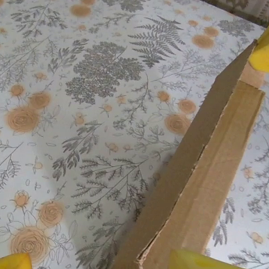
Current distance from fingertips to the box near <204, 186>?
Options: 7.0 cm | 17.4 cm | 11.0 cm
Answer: 11.0 cm
